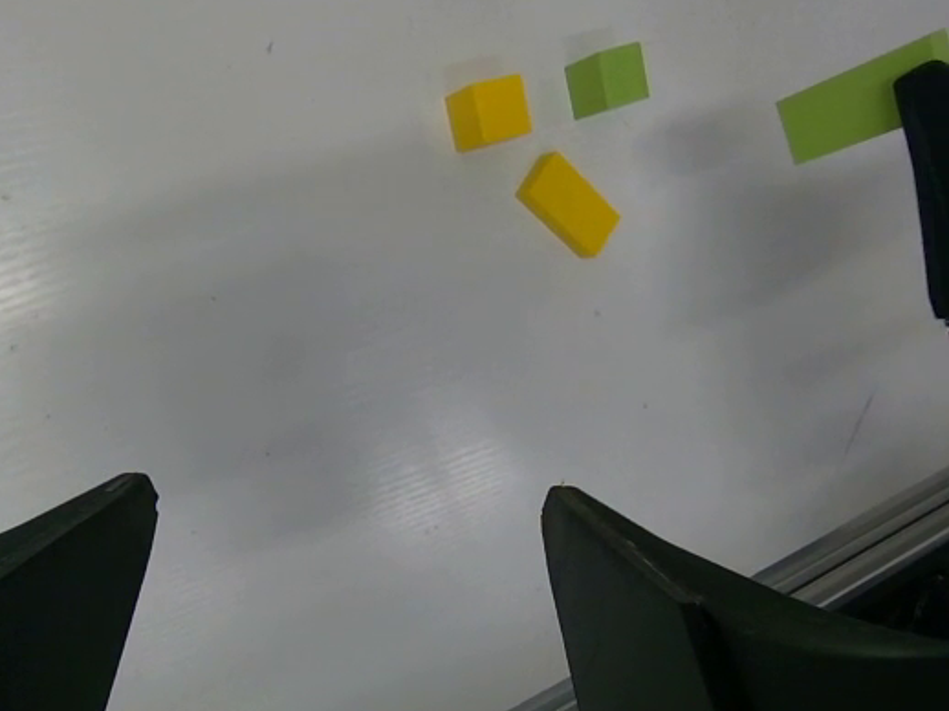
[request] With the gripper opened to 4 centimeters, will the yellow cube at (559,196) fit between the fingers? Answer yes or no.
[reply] Yes
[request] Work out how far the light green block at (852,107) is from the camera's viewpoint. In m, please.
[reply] Roughly 0.249 meters
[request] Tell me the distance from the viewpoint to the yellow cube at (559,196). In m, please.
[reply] Roughly 0.342 meters
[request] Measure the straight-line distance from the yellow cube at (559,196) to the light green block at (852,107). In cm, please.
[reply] Roughly 12.2 centimeters
